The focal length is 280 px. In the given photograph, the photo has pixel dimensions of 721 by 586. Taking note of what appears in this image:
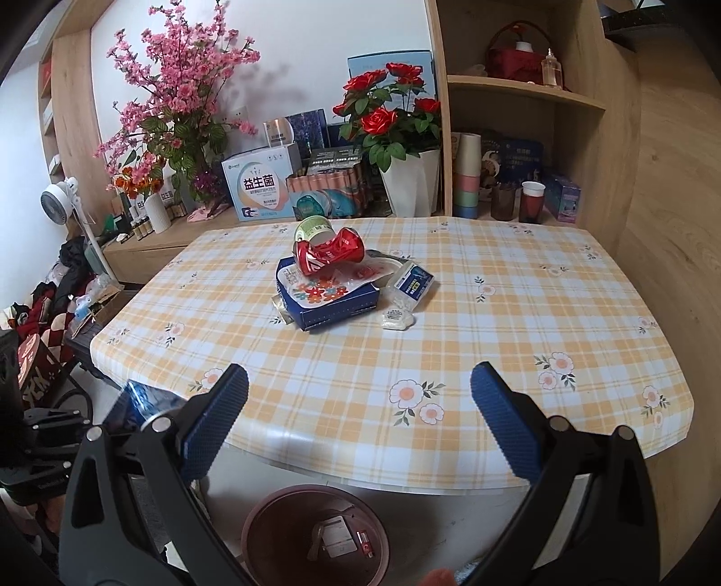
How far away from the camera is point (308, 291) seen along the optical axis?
396mm

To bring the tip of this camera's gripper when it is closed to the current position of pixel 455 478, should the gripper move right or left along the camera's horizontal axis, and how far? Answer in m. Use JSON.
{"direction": "right", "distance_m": 0.093}

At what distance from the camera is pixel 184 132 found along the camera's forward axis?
804 mm

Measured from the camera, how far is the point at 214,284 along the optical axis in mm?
546

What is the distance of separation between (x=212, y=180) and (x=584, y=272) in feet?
4.324

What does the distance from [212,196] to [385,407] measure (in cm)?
116.9

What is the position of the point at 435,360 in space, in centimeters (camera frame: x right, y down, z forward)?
(9.4, 8.9, 33.1)

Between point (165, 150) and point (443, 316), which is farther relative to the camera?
point (165, 150)

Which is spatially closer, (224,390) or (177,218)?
(224,390)

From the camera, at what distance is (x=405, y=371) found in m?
0.327

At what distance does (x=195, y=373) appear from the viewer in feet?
1.158

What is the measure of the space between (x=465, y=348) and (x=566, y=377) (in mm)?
147

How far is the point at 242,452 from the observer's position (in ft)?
0.914

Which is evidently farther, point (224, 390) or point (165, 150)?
point (165, 150)

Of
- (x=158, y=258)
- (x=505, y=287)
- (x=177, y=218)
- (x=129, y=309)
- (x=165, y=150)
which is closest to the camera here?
(x=505, y=287)

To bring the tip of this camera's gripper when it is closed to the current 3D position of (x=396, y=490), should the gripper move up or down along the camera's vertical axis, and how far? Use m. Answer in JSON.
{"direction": "down", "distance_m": 0.173}

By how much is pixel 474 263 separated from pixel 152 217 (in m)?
1.384

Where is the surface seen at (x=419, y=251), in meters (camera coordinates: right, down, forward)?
(0.117, -0.075, 0.541)

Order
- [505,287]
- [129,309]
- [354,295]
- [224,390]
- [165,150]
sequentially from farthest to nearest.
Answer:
[165,150] > [129,309] > [505,287] > [354,295] > [224,390]

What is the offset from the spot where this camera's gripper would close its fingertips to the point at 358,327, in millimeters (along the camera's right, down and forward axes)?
(-5, 19, 267)

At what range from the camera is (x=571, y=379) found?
264 millimetres

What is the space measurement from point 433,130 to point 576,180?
46.9 centimetres

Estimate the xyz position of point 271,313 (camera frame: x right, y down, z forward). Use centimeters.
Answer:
(-14.9, 4.1, 44.5)

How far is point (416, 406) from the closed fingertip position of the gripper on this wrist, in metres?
0.191

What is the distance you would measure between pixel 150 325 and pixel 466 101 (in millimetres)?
1079

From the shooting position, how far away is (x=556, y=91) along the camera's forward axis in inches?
14.87

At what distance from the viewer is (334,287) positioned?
400 millimetres
